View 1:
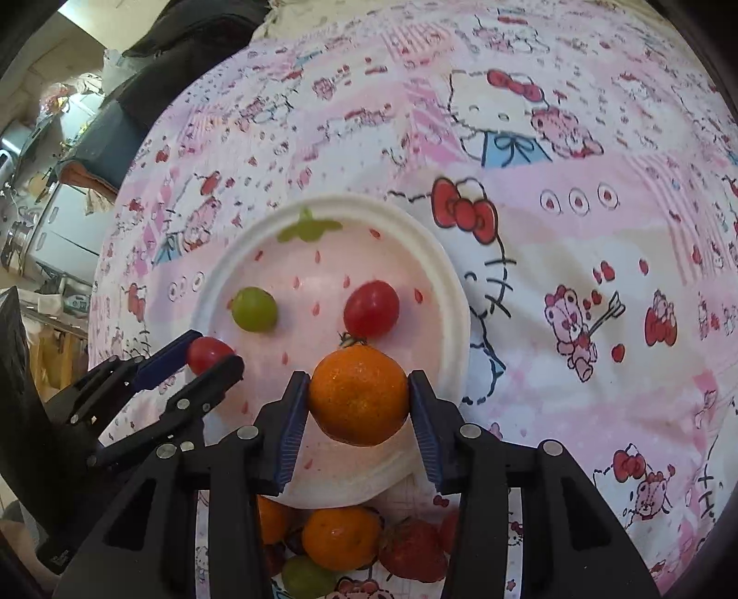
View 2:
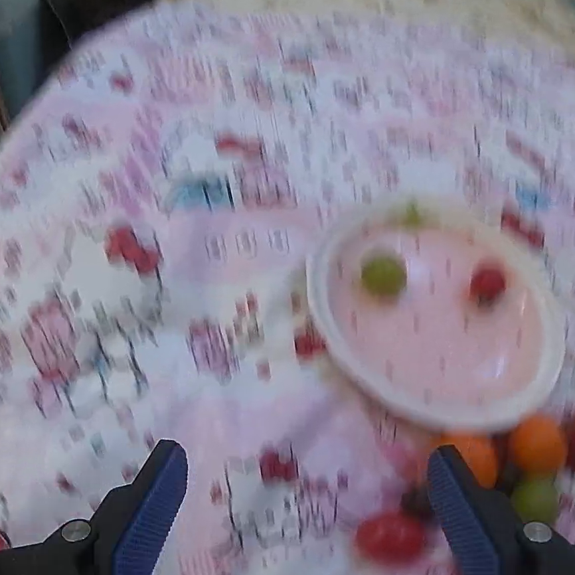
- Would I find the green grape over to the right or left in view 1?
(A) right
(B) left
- (B)
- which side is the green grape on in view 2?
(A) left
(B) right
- (B)
